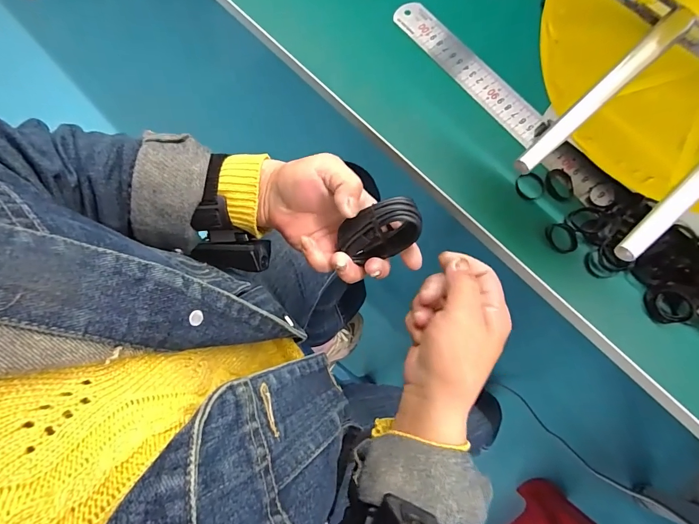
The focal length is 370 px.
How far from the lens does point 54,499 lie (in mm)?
128

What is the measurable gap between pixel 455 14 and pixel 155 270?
17.44 inches

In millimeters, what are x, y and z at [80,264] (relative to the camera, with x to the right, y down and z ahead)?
(-109, 1, 151)

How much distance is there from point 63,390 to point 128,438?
3.2 cm

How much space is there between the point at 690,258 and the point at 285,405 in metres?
0.34

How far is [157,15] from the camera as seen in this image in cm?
170.4

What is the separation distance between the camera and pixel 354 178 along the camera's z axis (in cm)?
26.9

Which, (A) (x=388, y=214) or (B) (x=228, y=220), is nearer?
(A) (x=388, y=214)

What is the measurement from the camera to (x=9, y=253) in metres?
0.13

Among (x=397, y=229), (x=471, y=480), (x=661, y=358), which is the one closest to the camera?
(x=471, y=480)

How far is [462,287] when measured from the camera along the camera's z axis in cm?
25.1

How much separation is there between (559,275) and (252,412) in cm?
28.3

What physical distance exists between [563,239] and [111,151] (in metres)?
0.38

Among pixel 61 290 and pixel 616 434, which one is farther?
pixel 616 434

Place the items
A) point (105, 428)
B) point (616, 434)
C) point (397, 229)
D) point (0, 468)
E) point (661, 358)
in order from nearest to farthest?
point (0, 468)
point (105, 428)
point (397, 229)
point (661, 358)
point (616, 434)

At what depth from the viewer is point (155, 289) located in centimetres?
17.2

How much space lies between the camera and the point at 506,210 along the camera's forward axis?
13.57 inches

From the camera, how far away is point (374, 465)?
239 mm

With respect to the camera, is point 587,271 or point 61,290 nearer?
point 61,290

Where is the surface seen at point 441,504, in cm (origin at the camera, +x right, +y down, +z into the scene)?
(5.5, 14.5, 22.2)

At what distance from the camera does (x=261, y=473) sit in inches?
6.99

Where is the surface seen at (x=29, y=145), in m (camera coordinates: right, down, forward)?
(-0.219, -0.080, 0.255)

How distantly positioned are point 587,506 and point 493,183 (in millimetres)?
953
